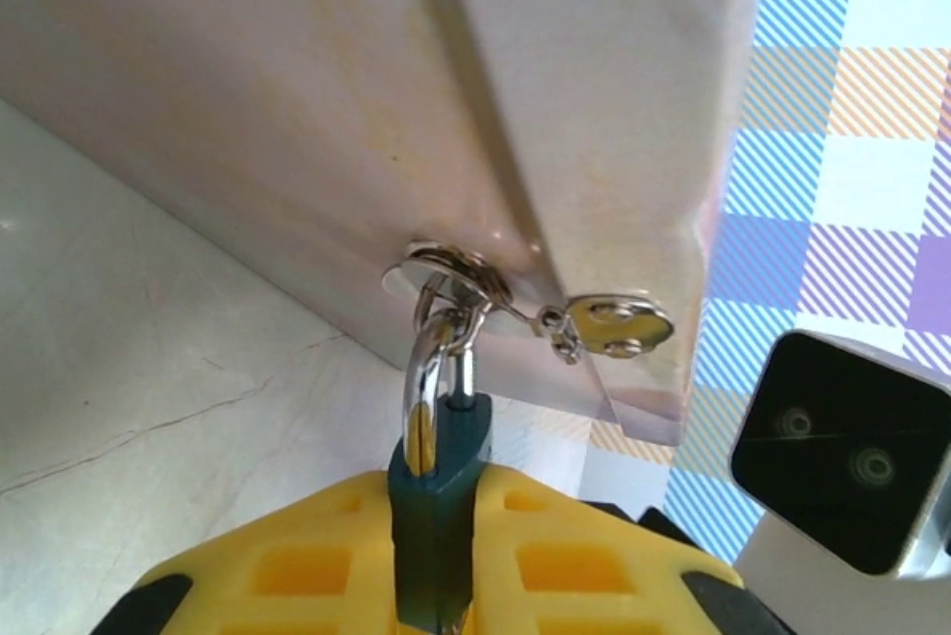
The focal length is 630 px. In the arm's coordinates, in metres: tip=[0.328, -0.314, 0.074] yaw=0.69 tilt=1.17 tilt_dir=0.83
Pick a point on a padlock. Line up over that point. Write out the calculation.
Padlock: pixel (442, 454)
Spot straight below the gripper: (155, 425)
Gap right in the picture ≈ -0.002 m
Gap up in the picture ≈ 0.010 m (measured parallel to the ground, though from here the point appears below the landing spot)
Picture right, in the arm's axes = (cos(yaw), sin(yaw)) = (cos(0.69), sin(0.69)) = (0.771, 0.637)
Picture up, in the arm's axes = (-sin(yaw), cos(yaw)) = (-0.637, 0.771)
Move = gap right × picture right + gap up × picture up = -0.002 × (0.771, 0.637) + 0.010 × (-0.637, 0.771) = (-0.008, 0.006) m
Target = tip + move = (0.328, -0.314) + (-0.008, 0.006) = (0.320, -0.308) m
Length of the move = √((-0.008)² + 0.006²) = 0.010 m
Lined up to begin with (within 0.02 m)? 0.010 < 0.02, so yes
